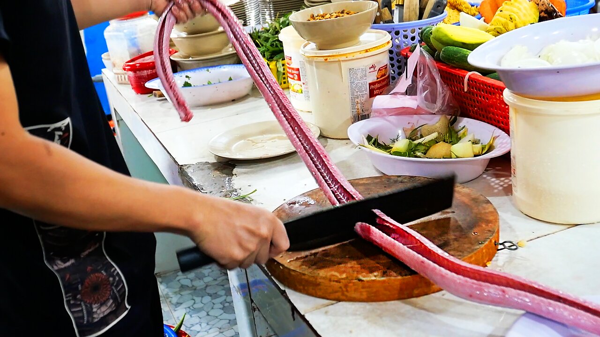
the bowl of green vegetable at (430, 144) size along longest axis: 0.26 m.
the cleaver at (347, 219) vs the bucket lid at (361, 46) bigger: The cleaver.
breadth of the white plastic bucket at (347, 81): 0.20 m.
more distant of the bucket lid at (361, 46) / the cleaver at (347, 219): The bucket lid.
measured depth of the bowl of green vegetable at (430, 144): 1.33 m.
